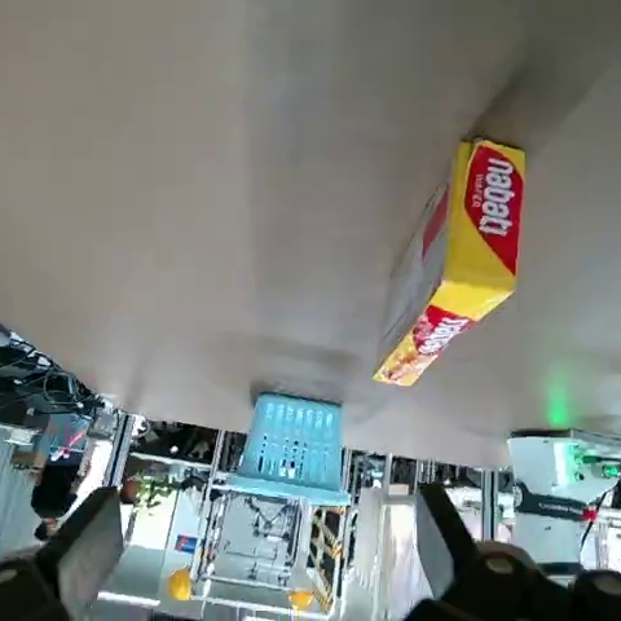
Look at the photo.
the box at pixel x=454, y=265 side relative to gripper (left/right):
right
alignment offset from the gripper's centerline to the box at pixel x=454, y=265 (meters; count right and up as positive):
(0.09, 0.07)
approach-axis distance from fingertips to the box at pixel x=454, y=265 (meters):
0.10
